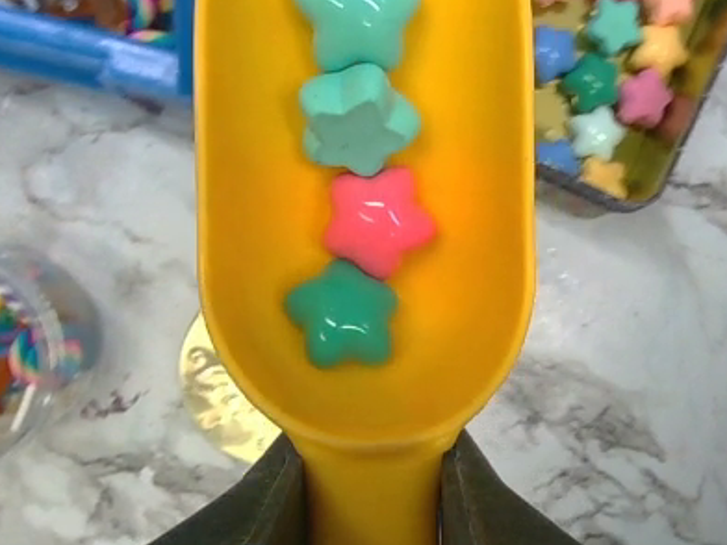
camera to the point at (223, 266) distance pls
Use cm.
13.3 cm.
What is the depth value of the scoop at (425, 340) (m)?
0.138 m.
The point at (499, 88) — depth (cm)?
13.8 cm.
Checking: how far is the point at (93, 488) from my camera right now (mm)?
317 mm.
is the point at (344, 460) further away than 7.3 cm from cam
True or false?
True.
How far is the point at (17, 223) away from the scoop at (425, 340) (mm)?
239 mm.
